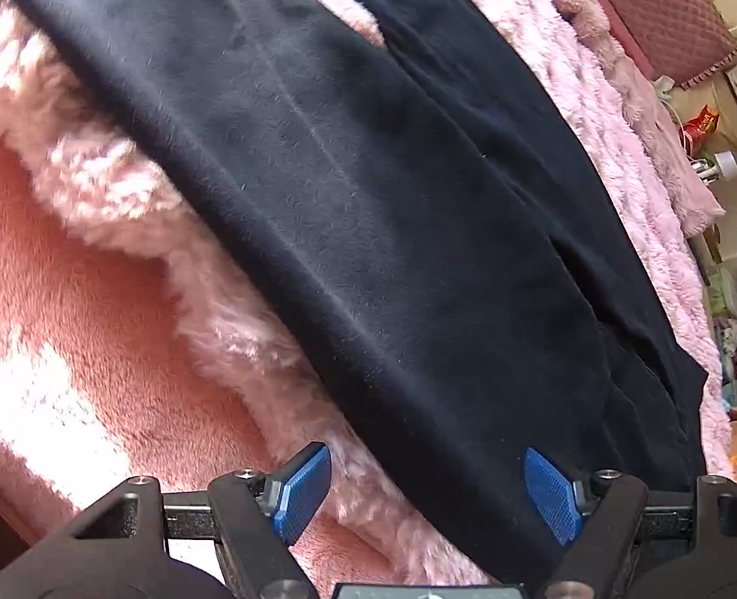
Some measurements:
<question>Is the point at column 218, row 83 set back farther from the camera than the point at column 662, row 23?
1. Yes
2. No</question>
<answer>2</answer>
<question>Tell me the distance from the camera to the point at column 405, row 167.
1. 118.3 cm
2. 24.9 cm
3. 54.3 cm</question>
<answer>2</answer>
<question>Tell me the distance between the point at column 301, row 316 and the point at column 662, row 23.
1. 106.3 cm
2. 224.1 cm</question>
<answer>2</answer>
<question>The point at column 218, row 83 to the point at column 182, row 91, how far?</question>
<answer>1.9 cm.</answer>
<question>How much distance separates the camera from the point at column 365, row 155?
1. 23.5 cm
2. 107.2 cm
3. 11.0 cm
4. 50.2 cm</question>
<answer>1</answer>
